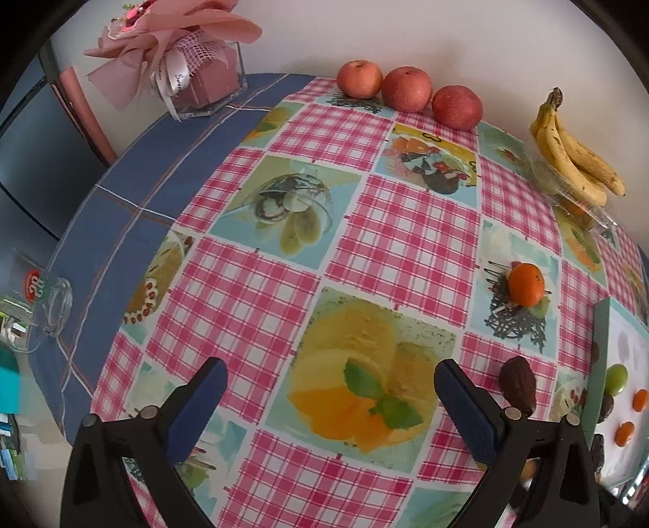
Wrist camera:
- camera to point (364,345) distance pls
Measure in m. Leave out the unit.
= 0.175
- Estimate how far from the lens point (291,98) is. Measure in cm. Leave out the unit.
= 30.0
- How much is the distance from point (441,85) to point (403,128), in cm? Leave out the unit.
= 15.8
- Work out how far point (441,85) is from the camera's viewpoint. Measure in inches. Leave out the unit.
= 11.1
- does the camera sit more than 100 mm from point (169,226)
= yes
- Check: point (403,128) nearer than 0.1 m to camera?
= no
